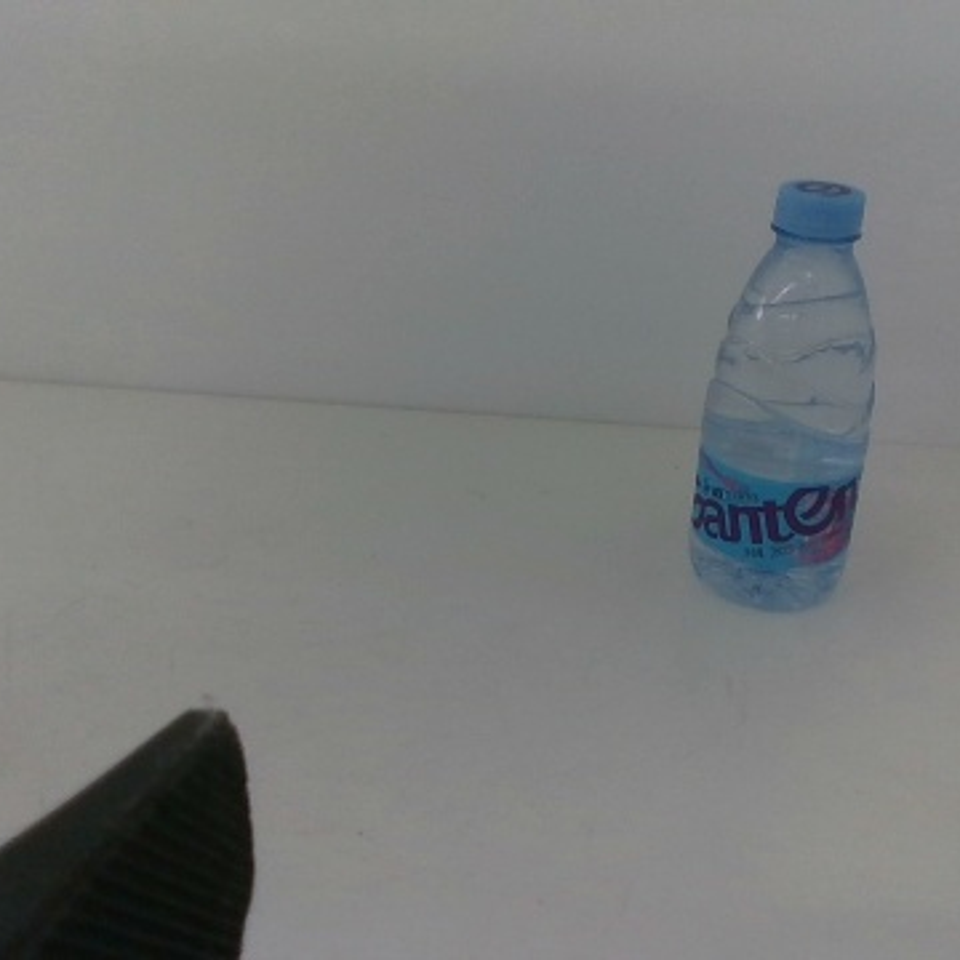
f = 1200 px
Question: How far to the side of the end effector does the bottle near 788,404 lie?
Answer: Right: 78 millimetres.

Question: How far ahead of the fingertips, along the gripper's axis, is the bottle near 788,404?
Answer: 329 millimetres.

